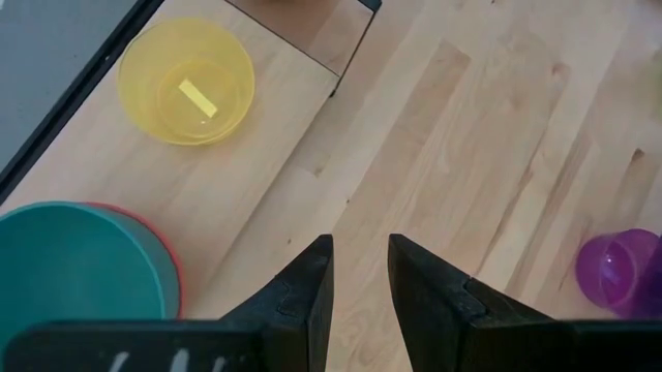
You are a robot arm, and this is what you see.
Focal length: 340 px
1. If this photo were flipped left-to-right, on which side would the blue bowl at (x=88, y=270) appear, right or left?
right
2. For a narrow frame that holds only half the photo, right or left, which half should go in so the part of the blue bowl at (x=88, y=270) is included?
left
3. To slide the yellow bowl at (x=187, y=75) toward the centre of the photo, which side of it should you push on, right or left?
left
